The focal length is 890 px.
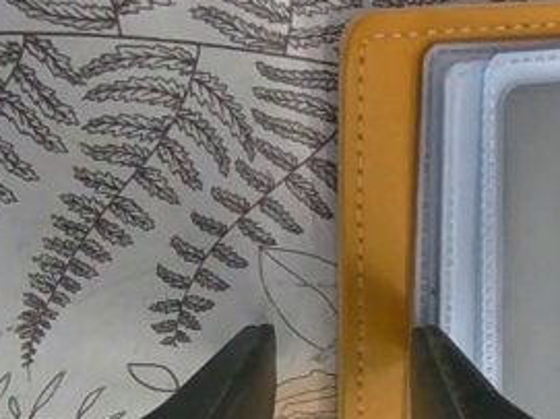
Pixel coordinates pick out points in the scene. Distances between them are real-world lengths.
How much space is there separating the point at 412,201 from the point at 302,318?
0.091ft

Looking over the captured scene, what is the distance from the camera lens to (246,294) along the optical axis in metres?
0.147

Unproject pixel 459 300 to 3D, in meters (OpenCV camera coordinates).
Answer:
(0.030, 0.015, 0.147)

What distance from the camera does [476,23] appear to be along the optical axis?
0.452 ft

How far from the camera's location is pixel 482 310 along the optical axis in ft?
0.483

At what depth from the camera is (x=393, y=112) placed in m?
0.138

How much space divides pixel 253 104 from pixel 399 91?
0.075 feet

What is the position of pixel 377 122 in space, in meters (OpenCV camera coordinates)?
(0.015, -0.013, 0.138)

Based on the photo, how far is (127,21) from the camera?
5.12 inches

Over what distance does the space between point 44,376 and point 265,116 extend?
5.4 cm

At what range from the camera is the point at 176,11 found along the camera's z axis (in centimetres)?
13.1

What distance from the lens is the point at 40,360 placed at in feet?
0.469

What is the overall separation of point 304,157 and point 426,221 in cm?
2.2

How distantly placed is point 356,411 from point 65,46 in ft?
0.252

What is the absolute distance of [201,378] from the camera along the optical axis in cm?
11.7

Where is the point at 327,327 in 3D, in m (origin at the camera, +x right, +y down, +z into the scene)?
(0.009, 0.020, 0.152)

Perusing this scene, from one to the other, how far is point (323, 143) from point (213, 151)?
0.057 feet

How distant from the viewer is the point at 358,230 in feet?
0.470
